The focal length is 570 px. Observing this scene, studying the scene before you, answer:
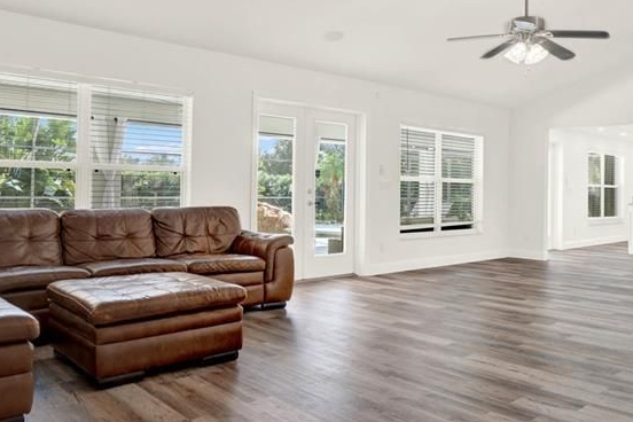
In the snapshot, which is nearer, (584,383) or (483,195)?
(584,383)

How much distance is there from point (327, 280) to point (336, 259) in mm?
381

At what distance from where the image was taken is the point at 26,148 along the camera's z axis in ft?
17.3

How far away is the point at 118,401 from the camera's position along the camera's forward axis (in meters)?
3.06

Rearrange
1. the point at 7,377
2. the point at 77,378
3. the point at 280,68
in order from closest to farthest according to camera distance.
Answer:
the point at 7,377 → the point at 77,378 → the point at 280,68

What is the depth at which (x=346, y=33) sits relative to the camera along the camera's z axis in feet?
19.5

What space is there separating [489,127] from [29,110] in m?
6.27

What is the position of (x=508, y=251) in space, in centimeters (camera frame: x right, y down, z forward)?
(321, 68, 909)

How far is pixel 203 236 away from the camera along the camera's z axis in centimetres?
556

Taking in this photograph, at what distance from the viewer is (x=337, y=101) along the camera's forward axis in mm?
7010

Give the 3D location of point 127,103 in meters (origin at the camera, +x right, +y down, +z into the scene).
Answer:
(-1.72, -1.00, 5.72)

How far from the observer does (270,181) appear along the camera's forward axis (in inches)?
261

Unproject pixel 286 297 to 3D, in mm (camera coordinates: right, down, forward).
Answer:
(-248, 791, 5281)

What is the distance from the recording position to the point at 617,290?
5865mm

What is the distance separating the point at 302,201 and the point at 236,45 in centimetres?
188

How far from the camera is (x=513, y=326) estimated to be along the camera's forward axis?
4382 millimetres

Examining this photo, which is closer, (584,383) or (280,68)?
(584,383)

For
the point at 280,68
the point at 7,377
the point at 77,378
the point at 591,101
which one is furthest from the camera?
the point at 591,101

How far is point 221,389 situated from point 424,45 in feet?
15.3

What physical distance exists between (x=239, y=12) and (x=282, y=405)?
3.72 meters

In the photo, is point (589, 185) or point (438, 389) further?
point (589, 185)

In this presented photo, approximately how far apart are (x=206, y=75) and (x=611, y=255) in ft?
24.0

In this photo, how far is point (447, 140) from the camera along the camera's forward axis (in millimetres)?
8406
